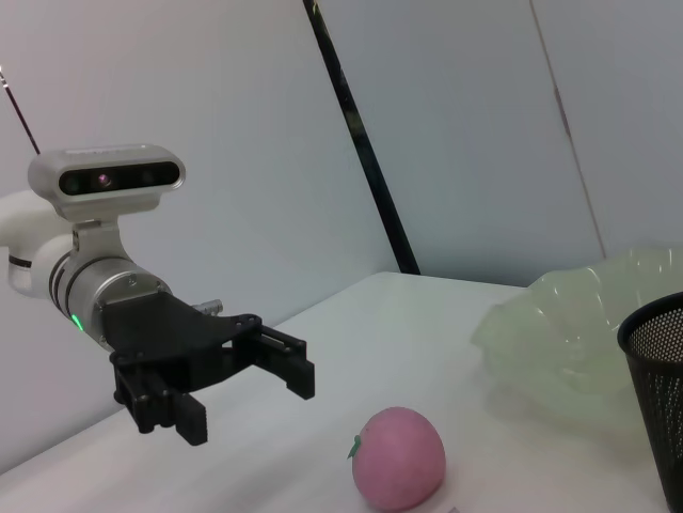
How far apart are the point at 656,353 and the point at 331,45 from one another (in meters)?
0.71

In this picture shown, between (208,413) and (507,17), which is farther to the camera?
(208,413)

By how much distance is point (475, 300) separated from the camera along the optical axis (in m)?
0.75

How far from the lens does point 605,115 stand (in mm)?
568

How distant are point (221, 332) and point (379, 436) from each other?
135mm

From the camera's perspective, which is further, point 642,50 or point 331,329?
point 331,329

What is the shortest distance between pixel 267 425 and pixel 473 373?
20.8 cm

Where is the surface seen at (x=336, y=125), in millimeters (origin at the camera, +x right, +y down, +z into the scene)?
(-18, -196, 960)

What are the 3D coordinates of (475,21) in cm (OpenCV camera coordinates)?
(12.8, -23.8, 65.7)

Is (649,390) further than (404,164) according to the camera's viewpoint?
No

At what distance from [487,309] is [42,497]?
1.656 feet

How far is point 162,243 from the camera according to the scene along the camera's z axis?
2.821 ft

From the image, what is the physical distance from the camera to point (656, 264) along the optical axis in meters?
0.54

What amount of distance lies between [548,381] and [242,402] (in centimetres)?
39.3

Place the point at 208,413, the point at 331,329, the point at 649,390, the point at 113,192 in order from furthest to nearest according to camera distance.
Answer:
the point at 331,329, the point at 208,413, the point at 113,192, the point at 649,390

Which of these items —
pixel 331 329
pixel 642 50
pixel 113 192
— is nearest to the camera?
pixel 113 192

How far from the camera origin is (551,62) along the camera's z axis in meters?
0.59

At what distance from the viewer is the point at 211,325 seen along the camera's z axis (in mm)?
384

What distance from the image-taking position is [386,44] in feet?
2.66

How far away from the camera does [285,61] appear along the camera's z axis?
36.05 inches

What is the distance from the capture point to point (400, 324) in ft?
2.50

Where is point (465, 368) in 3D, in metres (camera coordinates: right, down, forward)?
(0.108, 0.102, 0.599)

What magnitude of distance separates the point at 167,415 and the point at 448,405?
0.923 ft
